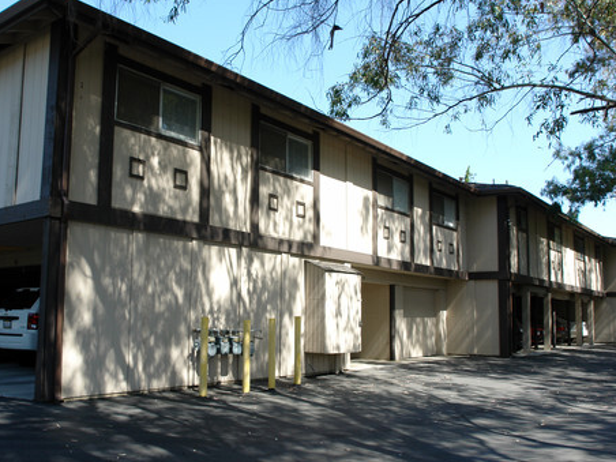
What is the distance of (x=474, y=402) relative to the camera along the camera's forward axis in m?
11.2

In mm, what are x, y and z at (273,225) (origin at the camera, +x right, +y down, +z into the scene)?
(-725, -113, 13021)

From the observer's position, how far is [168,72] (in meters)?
10.9

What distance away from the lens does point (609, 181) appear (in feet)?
59.8

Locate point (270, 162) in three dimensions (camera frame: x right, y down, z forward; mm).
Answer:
(-796, -1436, 13278)

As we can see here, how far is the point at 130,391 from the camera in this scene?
9.71 m

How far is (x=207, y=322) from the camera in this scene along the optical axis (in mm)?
10027

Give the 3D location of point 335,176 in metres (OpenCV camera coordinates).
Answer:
(0.66, -1.31, 15.22)

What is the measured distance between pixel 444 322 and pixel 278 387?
11.4 m

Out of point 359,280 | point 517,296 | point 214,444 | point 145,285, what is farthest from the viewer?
point 517,296

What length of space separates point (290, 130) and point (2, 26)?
6.38 m

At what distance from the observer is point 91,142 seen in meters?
9.41

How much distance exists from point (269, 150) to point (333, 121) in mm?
1909

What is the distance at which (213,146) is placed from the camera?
11.7 m

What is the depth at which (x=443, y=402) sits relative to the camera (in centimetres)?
1108

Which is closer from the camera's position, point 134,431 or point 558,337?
point 134,431

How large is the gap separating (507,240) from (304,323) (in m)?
10.6

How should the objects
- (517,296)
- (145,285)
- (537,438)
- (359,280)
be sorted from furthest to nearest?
(517,296) > (359,280) > (145,285) > (537,438)

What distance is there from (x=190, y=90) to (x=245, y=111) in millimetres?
1610

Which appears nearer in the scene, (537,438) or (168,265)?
(537,438)

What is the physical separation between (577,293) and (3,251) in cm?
2695

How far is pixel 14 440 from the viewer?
6504mm

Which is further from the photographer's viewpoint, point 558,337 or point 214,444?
point 558,337
